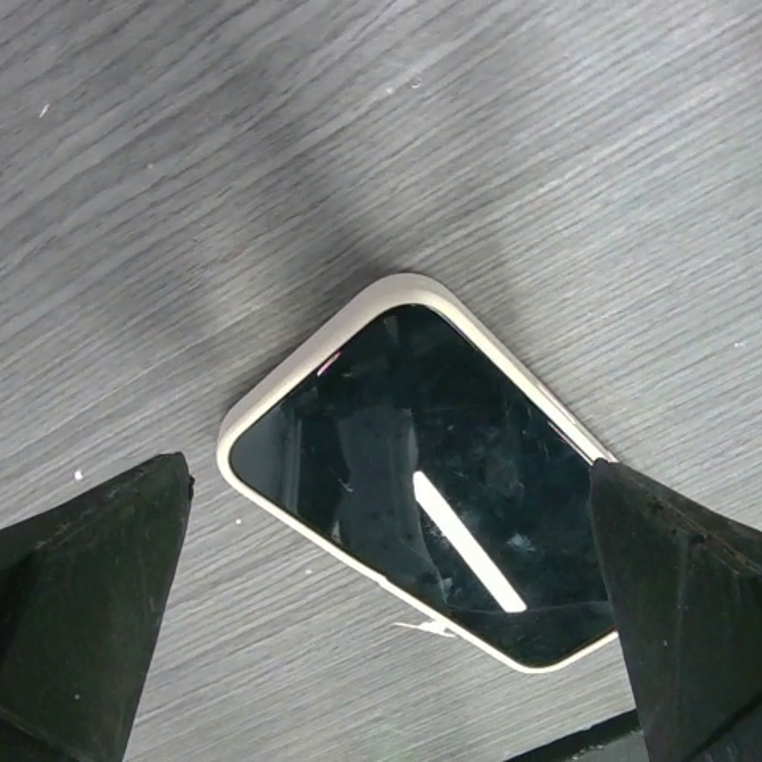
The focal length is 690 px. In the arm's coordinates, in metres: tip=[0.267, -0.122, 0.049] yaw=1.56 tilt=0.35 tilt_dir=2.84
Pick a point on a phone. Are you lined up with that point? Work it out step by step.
Phone: at (400, 443)
Spot straight below the gripper: (374, 405)
Error right in the picture ≈ 0.007 m
Error up in the picture ≈ -0.013 m
Picture right, in the arm's axes = (cos(yaw), sin(yaw)) = (cos(1.56), sin(1.56)) = (0.011, 1.000)
Picture up, in the arm's axes = (-sin(yaw), cos(yaw)) = (-1.000, 0.011)
Move = error right · picture right + error up · picture up = 0.007 · (0.011, 1.000) + (-0.013) · (-1.000, 0.011) = (0.013, 0.007) m
Target = tip + move = (0.267, -0.122) + (0.013, 0.007) = (0.280, -0.115) m
Length of the move = √(0.013² + 0.007²) = 0.015 m
Lined up (within 0.02 m)? 0.015 < 0.02, so yes
